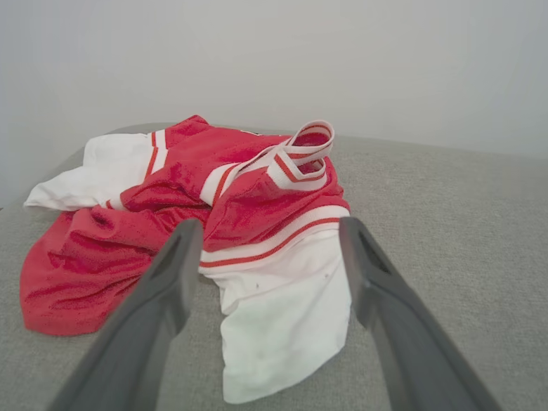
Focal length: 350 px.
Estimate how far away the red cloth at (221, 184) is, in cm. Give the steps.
True span ≈ 21.8 cm
Edge pixels: (20, 282), (332, 132)
Span in pixels = √((332 − 20)² + (282 − 132)²) = 346 px
Distance from the camera = focal length × true span / span in pixels = 350 × 21.8 / 346 = 22.1 cm
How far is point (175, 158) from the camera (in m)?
0.274
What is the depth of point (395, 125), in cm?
63.5
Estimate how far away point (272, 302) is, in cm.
18.9
